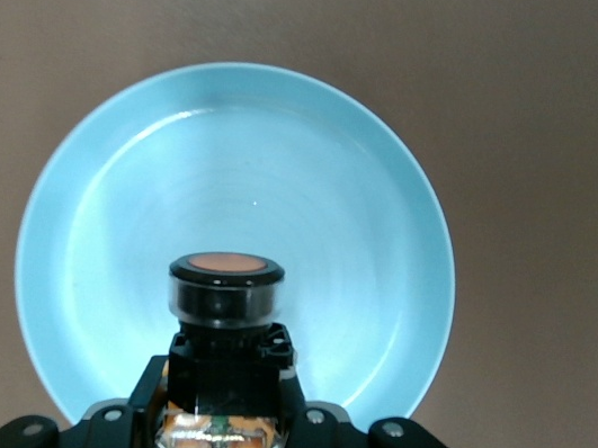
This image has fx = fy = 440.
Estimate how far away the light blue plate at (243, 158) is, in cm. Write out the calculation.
Physical size ≈ 18.2 cm
Edges: (20, 239), (451, 249)
Apparent size = √((451 - 20)² + (249 - 239)²) = 431 px
Distance = focal length × physical size / apparent size = 440 × 18.2 / 431 = 18.6 cm
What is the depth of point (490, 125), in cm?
19.3
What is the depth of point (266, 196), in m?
0.195
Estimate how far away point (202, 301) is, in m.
0.122
